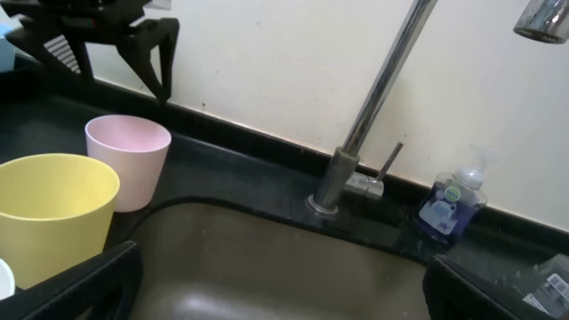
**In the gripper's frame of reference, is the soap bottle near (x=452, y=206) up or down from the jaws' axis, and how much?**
19.0 centimetres down

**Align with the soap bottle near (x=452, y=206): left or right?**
right

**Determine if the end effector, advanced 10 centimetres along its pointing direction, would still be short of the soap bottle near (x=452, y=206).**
yes

